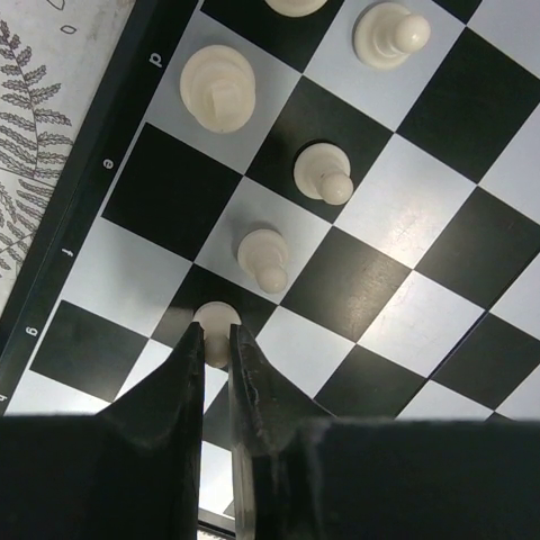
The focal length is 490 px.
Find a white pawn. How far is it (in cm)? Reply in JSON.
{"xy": [321, 168], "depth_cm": 13.3}
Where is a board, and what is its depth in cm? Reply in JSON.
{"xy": [484, 300], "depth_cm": 16.1}
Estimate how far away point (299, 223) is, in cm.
14.8
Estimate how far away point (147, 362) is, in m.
0.17
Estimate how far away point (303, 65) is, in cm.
13.0
